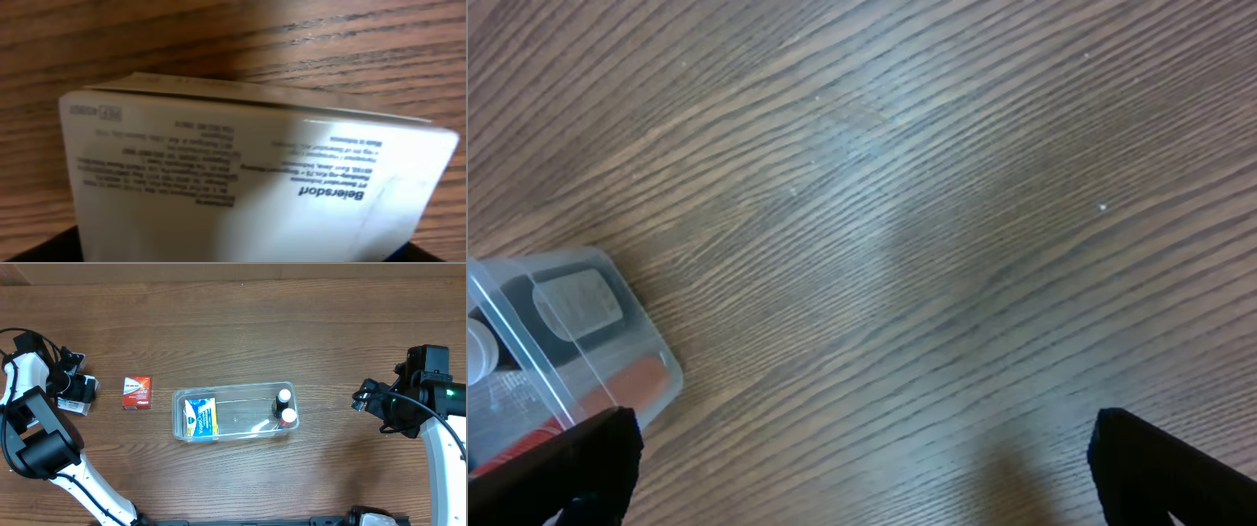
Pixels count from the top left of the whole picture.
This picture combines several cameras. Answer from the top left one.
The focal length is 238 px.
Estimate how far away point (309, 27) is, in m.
0.074
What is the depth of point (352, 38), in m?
0.074
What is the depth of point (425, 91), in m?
0.079
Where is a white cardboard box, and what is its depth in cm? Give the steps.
Location: (248, 181)
Edges: (68, 167), (445, 167)
Apparent size = 445 - 68 = 377 px
True size ~ 8.7 cm
Distance from the camera = focal length * true size / apparent size = 238 * 8.7 / 377 = 5.5 cm
